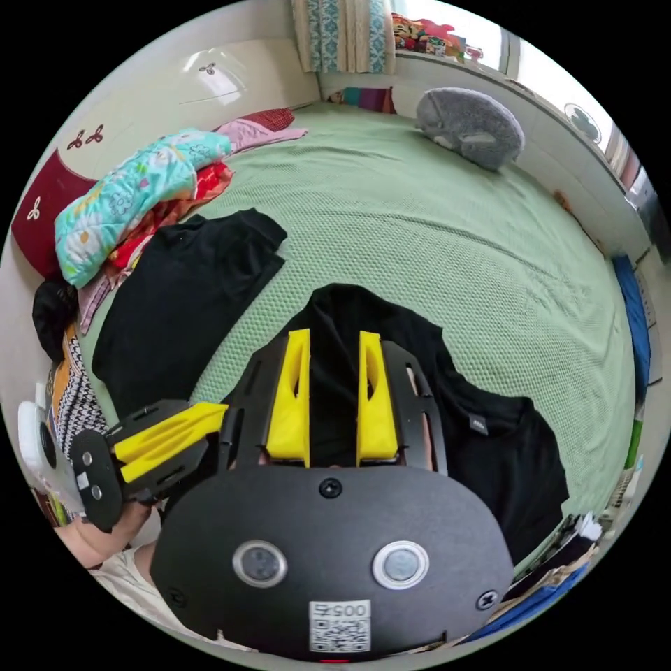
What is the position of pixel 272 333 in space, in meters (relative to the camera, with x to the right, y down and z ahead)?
(-0.078, -0.009, 0.227)

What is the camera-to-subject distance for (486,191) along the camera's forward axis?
35.1cm

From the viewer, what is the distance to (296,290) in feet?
0.80

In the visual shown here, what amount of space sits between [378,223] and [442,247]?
0.357ft

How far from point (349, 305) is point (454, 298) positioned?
148 mm

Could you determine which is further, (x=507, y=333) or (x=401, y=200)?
(x=401, y=200)

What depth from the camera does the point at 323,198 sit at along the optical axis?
0.31 metres

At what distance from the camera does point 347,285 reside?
21.7cm

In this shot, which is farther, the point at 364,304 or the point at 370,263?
the point at 370,263

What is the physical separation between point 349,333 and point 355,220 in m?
0.20

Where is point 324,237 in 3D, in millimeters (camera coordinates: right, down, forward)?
(-20, -157, 271)

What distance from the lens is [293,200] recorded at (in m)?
0.31

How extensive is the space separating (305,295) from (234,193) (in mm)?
385

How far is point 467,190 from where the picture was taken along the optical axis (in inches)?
13.32

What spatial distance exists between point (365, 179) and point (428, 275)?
27.3 cm

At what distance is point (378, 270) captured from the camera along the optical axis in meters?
0.25

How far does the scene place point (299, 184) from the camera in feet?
1.10

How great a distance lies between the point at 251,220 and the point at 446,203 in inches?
14.72

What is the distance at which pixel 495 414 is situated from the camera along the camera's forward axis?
0.586 feet

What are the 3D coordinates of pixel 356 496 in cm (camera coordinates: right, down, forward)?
(0.5, 4.3, 4.3)

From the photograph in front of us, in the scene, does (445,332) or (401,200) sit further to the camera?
(401,200)
